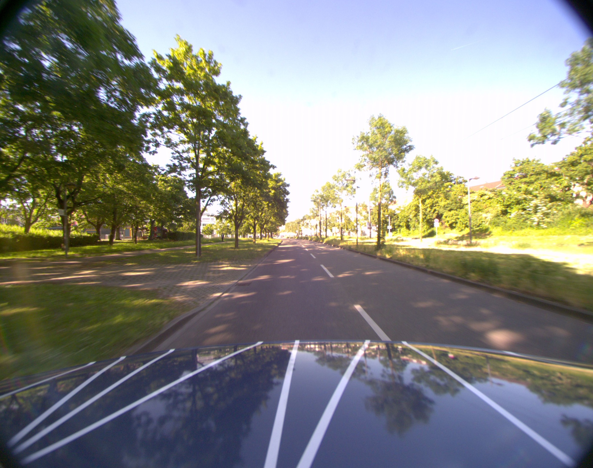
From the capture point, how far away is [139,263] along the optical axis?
11.2 m

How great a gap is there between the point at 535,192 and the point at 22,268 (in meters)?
42.4

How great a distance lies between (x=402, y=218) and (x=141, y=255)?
5687cm

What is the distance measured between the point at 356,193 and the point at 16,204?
35.8 m

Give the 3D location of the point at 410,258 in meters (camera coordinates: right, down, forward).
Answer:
(5.14, 1.01, 9.46)

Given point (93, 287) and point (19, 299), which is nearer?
point (19, 299)

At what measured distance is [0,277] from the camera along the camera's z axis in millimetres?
7843

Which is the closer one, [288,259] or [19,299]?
[19,299]

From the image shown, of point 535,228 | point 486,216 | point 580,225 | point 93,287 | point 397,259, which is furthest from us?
point 486,216

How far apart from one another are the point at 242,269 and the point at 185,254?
7802 millimetres

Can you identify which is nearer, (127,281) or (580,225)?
(127,281)

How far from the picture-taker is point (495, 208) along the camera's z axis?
29993 millimetres

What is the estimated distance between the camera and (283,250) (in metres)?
21.1

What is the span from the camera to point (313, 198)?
34.0 m

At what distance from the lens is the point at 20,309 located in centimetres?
432

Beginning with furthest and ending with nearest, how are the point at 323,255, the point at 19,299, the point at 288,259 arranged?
the point at 323,255, the point at 288,259, the point at 19,299

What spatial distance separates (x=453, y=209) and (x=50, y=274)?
4692 cm

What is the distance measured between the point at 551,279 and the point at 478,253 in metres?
9.29

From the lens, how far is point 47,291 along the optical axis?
5533 mm

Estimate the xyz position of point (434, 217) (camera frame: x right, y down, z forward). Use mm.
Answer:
(25578, -3568, 38852)

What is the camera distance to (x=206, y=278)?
815cm

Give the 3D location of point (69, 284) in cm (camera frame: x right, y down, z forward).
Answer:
(-757, 161, 690)

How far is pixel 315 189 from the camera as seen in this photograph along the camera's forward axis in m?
34.6
